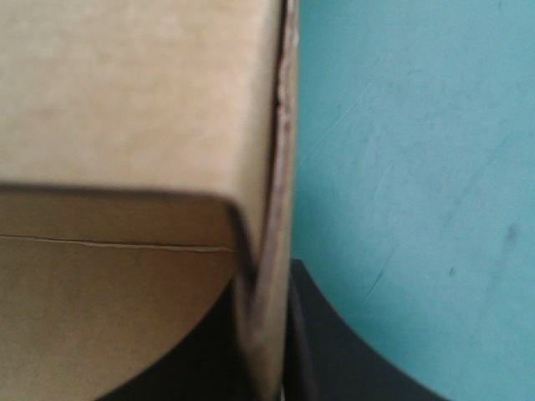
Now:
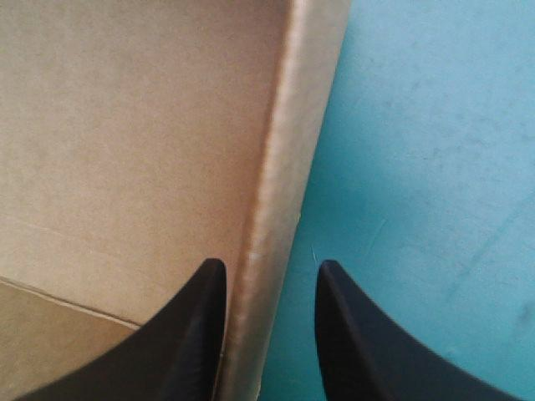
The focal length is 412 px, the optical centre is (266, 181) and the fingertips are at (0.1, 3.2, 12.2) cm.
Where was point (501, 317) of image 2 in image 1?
[491, 238]
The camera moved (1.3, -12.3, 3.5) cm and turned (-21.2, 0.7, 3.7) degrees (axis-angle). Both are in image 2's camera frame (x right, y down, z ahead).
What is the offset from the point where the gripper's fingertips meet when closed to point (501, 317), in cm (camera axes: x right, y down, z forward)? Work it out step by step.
In image 1: (491, 238)
Lens distortion: small
With the camera's turn undone = (491, 238) rotated by (21.2, -0.7, -3.7) degrees = (488, 69)
Disparity in y = 69 − 317 = -248 px
Pixels from centre = 69 − 181 = -112 px
Depth = (focal length × move down − pixels from centre × move ahead) ÷ disparity = (412 × (-12.3) − (-112) × 3.5) ÷ (-248) = (-5067.6 − (-392)) ÷ (-248) = -4675.6 ÷ (-248) = 18.9 cm
Right of the camera ≈ 10.6 cm
Down from the camera ≈ 6.2 cm
From the fingertips = (right, down, depth) − fingertips = (10.6, 6.2, 18.9) − (0.1, 3.2, 12.2) = (10.5, 3.0, 6.7) cm
Is that point where the fingertips would close? no
